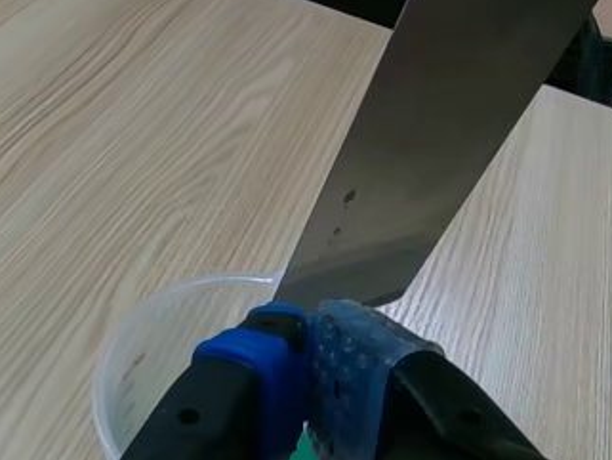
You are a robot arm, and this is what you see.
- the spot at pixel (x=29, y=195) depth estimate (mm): 361
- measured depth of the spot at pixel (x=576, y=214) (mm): 447
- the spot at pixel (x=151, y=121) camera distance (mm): 425
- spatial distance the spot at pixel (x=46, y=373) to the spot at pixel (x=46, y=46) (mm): 244
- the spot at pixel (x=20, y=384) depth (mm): 282
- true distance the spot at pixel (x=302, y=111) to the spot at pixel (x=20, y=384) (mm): 250
